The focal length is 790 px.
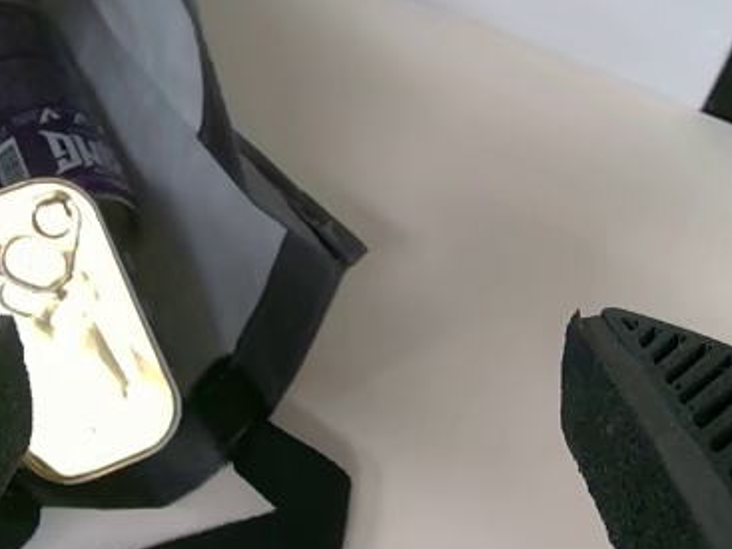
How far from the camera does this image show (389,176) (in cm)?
36.9

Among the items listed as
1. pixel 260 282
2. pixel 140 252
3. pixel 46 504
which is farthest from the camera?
pixel 140 252

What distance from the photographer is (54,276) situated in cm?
25.9

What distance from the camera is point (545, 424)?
0.306 meters

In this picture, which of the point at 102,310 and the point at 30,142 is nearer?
the point at 102,310

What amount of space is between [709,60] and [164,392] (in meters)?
0.285

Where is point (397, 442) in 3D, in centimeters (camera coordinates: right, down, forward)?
(1.2, 6.5, 30.3)

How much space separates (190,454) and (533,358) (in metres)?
0.142

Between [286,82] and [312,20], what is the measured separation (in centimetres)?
4.7

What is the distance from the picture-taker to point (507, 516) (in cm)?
28.8

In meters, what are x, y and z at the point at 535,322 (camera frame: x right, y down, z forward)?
(0.071, 0.020, 0.329)

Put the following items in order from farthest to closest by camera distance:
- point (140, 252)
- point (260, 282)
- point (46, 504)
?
point (140, 252)
point (260, 282)
point (46, 504)

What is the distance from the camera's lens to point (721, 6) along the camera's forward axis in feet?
1.124

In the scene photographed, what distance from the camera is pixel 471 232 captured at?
13.88 inches

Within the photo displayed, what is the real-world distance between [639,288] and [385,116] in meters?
0.145

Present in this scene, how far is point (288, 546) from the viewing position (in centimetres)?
28.3

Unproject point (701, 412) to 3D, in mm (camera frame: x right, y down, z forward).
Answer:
(38, 16, 89)

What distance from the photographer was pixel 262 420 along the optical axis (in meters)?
0.301

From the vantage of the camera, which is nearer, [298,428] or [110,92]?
[298,428]

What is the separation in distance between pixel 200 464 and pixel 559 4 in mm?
273

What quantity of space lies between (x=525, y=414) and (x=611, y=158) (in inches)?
5.43

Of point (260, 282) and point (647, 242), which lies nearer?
point (260, 282)

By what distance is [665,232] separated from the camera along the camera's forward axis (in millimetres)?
351
